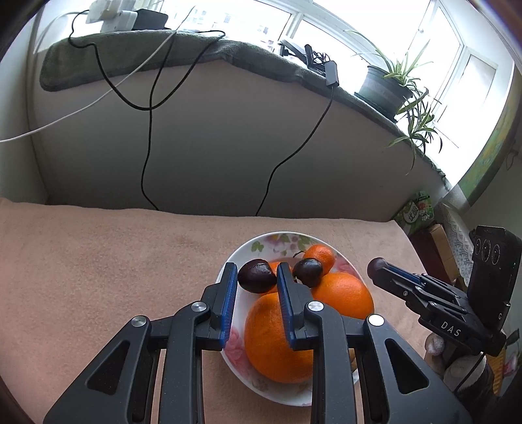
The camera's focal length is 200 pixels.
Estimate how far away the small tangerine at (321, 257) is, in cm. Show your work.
True size ≈ 3.1 cm
Edge pixels: (310, 246), (332, 268)
Size in pixels = sqrt((332 - 310)^2 + (268 - 246)^2) = 31 px
Distance = focal length * true size / size in pixels = 200 * 3.1 / 31 = 20.0 cm
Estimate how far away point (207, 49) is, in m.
0.189
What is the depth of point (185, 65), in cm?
19.8
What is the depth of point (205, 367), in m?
0.126
